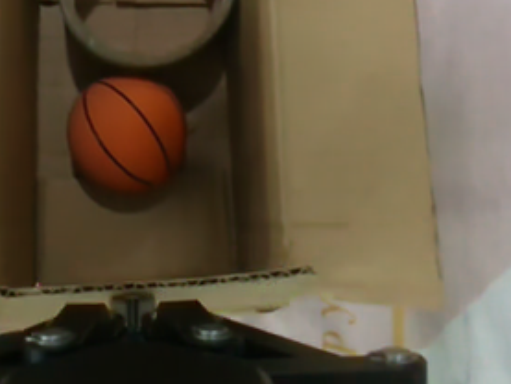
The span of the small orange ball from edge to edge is 5.7 centimetres.
